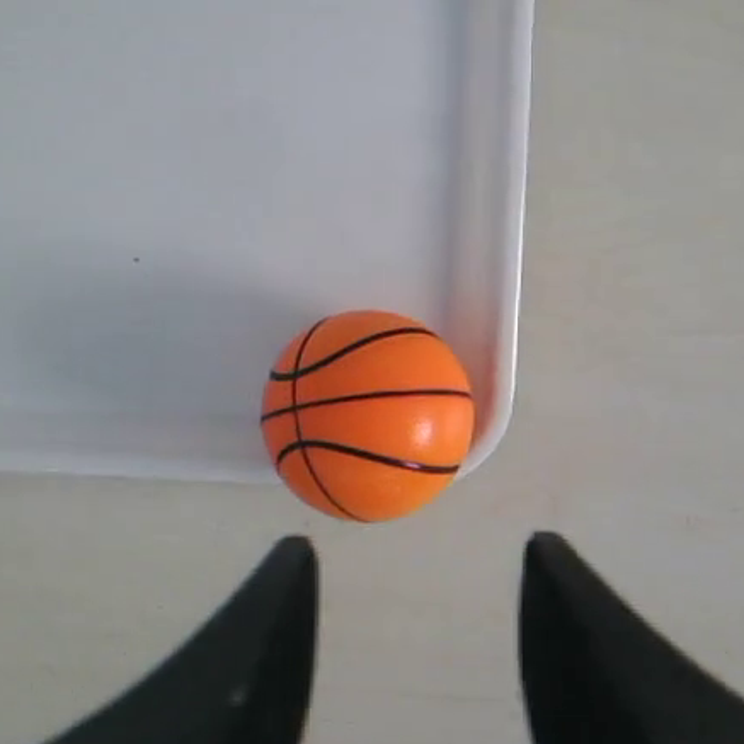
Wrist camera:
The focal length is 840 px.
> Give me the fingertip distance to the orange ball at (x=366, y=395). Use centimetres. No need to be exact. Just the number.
10
